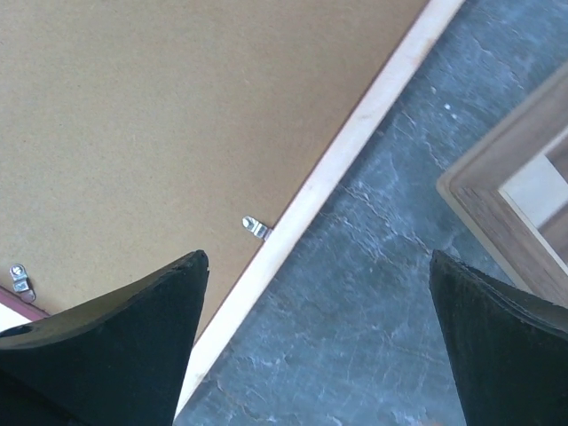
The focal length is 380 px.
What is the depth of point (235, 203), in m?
0.23
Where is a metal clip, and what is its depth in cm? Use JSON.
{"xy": [22, 288], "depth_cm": 22.1}
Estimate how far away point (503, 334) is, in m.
0.09
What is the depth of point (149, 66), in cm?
21.6
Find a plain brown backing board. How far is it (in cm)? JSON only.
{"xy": [145, 115], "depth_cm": 21.8}
